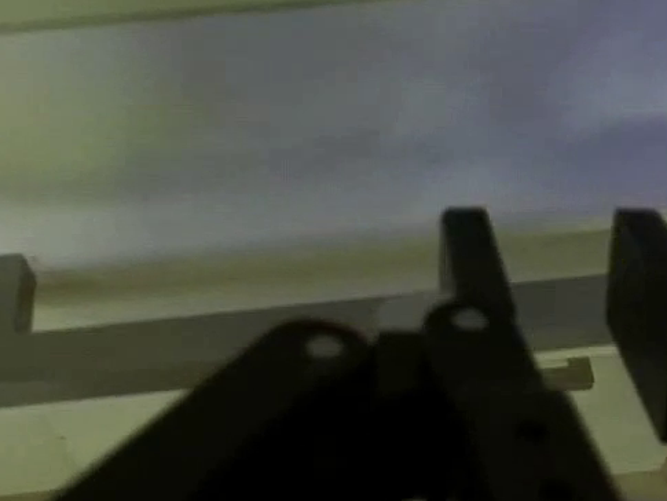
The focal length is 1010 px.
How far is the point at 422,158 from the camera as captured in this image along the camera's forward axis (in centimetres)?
21.6

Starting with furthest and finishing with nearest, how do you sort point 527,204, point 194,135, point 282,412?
point 527,204 > point 194,135 > point 282,412

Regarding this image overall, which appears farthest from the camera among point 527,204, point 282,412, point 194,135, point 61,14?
point 527,204

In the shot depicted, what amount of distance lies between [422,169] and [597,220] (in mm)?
51

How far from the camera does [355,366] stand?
118 mm

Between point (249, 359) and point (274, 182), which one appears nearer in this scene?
point (249, 359)

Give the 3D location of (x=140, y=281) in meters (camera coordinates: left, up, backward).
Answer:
(0.046, -0.007, -0.244)

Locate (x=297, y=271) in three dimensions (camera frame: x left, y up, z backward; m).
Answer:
(0.009, -0.005, -0.247)

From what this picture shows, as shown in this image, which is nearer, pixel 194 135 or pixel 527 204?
pixel 194 135

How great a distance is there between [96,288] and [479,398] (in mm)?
157

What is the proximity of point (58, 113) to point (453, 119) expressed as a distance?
0.078 meters

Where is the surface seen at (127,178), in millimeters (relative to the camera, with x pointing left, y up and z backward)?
(43, 15, -212)

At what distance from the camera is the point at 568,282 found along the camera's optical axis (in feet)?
0.763

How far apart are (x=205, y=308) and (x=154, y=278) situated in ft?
0.059

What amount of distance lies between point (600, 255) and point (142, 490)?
169 millimetres

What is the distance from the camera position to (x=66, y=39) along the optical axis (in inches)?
7.01

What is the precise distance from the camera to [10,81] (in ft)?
0.607

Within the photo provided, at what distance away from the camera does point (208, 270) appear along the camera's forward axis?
24.2 cm

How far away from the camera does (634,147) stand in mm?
219

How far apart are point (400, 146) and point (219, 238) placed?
0.049 m

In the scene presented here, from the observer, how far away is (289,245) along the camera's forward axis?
9.32 inches

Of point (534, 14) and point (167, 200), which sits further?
point (167, 200)

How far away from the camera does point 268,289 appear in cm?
25.1
